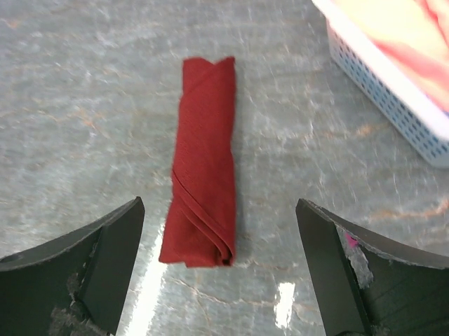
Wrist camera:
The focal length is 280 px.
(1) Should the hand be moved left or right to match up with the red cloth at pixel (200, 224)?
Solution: Left
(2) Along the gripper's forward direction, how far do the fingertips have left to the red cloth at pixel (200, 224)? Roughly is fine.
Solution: About 5 cm
